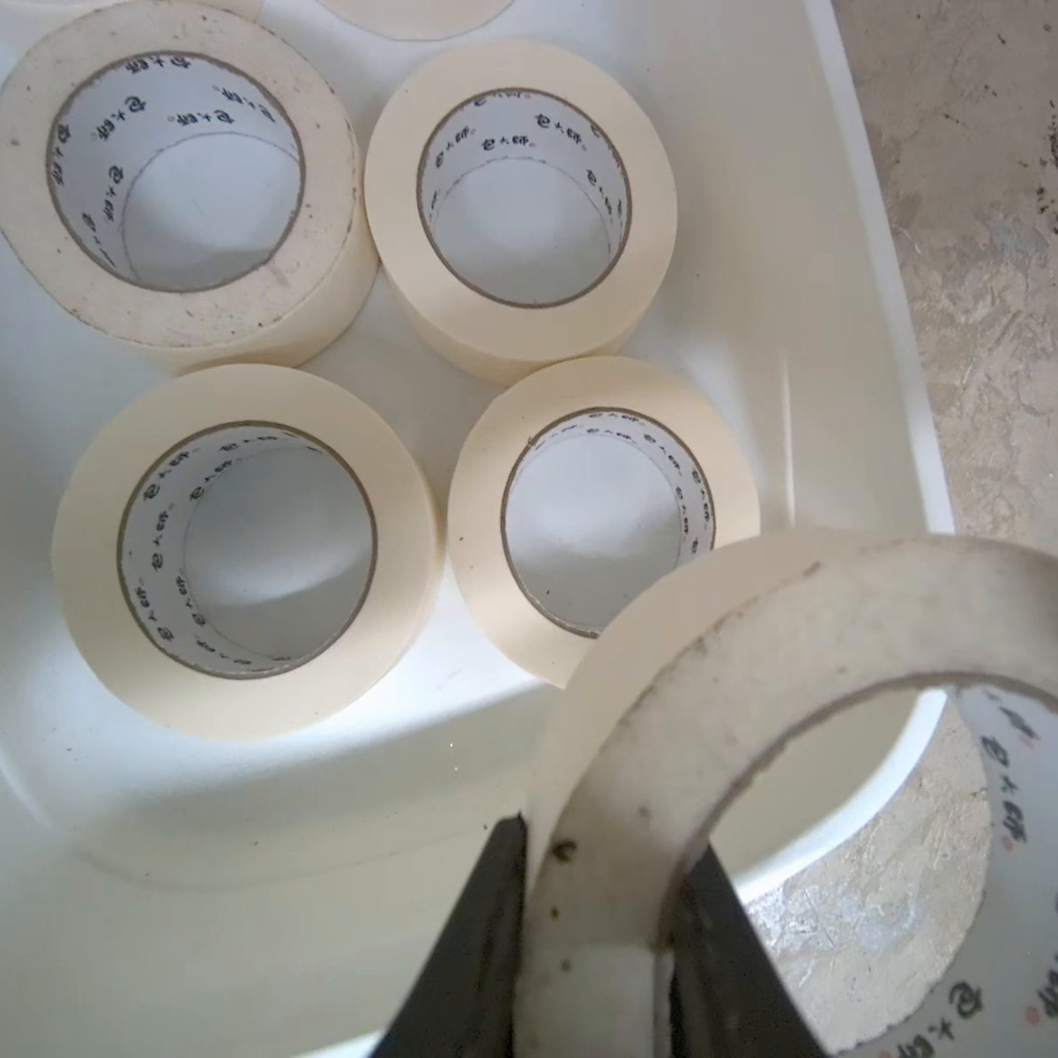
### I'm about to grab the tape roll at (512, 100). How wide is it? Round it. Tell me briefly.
For the tape roll at (512, 100), the width is 0.11 metres.

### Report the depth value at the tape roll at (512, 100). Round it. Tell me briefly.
In this image, the depth of the tape roll at (512, 100) is roughly 0.23 metres.

